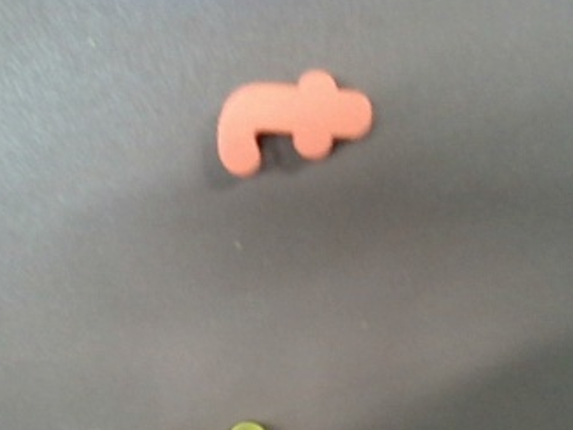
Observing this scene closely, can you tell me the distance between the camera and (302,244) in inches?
5.77

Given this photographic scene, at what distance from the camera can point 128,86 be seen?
14.3cm

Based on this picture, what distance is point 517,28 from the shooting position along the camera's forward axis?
14.3 cm

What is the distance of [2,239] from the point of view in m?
0.15

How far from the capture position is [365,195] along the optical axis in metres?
0.15

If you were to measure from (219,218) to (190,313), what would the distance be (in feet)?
0.07

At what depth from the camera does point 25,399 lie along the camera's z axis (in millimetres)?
149

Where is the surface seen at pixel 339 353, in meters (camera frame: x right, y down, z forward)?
(0.012, 0.031, 0.149)

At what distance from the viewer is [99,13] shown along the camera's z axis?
0.466 feet

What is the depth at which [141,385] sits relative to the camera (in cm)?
14.9

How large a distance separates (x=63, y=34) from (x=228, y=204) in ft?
0.16

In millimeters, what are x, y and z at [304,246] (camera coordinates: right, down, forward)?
(4, 7, 147)

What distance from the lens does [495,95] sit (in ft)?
0.47

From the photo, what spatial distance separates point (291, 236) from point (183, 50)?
4.5cm

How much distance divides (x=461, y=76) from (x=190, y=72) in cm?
5.6

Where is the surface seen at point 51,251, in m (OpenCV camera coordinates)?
(-0.051, 0.008, 0.146)

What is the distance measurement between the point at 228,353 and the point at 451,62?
78mm

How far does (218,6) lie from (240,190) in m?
0.04
